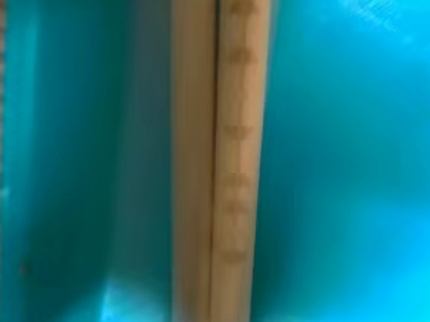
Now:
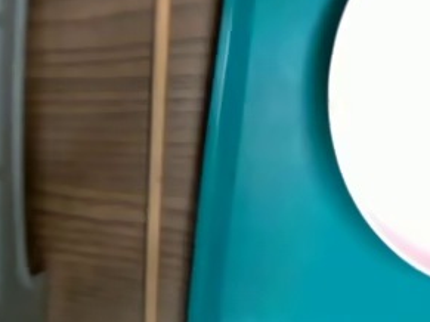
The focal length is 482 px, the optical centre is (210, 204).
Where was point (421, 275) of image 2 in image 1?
out of view
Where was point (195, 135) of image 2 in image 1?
out of view
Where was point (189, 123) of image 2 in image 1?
out of view
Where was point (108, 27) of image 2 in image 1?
out of view
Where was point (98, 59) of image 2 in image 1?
out of view
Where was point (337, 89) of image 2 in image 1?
out of view
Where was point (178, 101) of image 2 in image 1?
out of view
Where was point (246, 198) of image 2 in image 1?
out of view
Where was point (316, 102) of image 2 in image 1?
out of view
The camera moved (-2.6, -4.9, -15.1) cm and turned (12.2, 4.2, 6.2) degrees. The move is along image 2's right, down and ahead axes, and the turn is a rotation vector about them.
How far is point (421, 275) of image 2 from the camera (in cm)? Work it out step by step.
Same point in image 1: out of view, so can't triangulate
Depth ≈ 24.4 cm
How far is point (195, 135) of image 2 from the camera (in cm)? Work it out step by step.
Same point in image 1: out of view, so can't triangulate
Depth ≈ 22.6 cm
